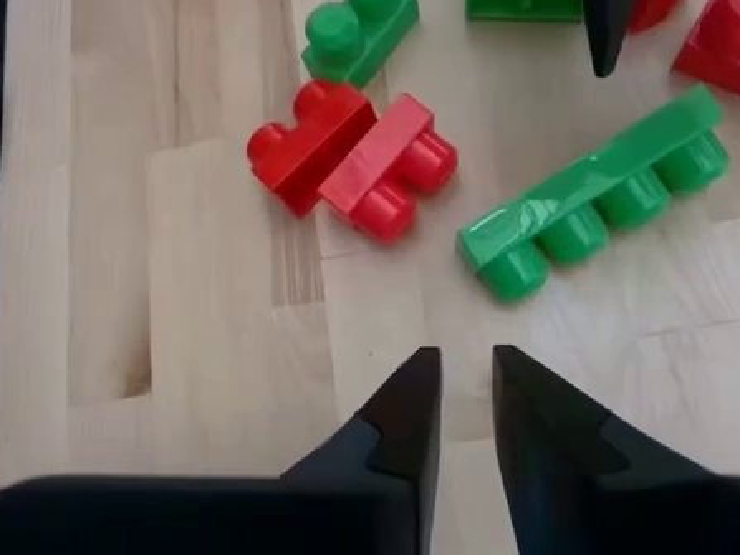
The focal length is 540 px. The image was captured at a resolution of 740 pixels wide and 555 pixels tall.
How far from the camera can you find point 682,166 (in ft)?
0.731

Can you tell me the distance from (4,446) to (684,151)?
1.173 ft

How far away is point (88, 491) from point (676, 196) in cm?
26.8

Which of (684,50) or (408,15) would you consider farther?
(408,15)

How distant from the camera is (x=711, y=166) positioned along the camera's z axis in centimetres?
21.9

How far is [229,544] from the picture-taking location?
38 mm

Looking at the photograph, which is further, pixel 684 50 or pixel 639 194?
pixel 684 50

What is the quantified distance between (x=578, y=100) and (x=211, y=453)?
0.824 feet

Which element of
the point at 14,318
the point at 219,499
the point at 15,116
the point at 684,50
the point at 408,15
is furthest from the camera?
the point at 15,116

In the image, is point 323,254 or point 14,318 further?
point 14,318

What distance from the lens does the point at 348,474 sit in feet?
0.196

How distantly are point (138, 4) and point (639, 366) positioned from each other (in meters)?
0.349

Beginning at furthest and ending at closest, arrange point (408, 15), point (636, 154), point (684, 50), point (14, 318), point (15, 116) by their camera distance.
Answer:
1. point (15, 116)
2. point (14, 318)
3. point (408, 15)
4. point (684, 50)
5. point (636, 154)

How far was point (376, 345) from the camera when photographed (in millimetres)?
258

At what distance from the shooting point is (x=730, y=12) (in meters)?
0.223

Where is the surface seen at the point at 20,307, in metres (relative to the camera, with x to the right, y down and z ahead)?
(-0.188, 0.016, 0.306)

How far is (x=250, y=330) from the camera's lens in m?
0.274

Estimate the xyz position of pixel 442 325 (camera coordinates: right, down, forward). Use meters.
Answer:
(0.035, 0.023, 0.254)

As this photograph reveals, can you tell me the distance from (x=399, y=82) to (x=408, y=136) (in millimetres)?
57

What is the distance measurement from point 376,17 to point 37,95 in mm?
213

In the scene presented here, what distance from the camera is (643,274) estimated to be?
239 millimetres

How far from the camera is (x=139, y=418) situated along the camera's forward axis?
277 millimetres

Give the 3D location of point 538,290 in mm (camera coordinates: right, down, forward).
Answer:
(80, 6, 247)
